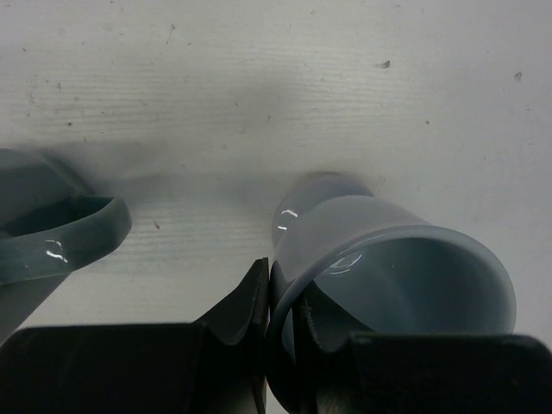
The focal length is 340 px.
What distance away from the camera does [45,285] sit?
0.454ft

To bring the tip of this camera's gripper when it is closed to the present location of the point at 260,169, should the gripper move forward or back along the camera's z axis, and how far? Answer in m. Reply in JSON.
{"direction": "forward", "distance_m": 0.051}

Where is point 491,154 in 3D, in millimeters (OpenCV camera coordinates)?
(127, -35, 205)

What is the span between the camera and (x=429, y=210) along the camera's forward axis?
0.702ft

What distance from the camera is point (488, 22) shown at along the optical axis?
0.18 meters

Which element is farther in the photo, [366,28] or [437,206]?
[437,206]

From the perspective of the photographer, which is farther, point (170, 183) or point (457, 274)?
point (170, 183)

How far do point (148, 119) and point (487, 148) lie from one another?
0.655ft

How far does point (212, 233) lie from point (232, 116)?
7.2 centimetres

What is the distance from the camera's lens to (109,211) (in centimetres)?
11.9

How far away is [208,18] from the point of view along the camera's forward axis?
6.85 inches

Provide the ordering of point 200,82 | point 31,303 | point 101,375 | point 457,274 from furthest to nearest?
point 200,82, point 457,274, point 31,303, point 101,375

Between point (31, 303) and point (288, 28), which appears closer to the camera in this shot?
point (31, 303)

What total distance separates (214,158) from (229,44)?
0.06 meters

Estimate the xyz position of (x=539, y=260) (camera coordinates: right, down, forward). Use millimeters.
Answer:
(176, 33, 230)

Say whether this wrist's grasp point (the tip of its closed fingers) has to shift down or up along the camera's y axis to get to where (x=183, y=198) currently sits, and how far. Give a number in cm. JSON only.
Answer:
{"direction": "up", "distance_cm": 2.6}

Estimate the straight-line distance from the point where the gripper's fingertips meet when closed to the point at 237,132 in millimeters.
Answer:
81

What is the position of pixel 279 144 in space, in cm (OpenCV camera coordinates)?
(-0.2, -3.9, 19.6)

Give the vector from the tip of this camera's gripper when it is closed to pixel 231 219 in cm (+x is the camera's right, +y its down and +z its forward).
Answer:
(-3.0, -1.4, 6.0)

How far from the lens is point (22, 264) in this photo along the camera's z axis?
4.11 inches

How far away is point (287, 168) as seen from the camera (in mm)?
201

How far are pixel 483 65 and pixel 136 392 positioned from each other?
22.4 centimetres

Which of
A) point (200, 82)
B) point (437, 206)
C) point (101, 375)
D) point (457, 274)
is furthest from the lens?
point (437, 206)

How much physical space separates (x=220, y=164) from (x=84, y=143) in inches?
3.05

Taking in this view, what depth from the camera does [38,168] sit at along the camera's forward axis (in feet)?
0.52

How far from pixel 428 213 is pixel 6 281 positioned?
0.21 metres

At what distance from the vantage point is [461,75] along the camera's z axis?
7.44 inches
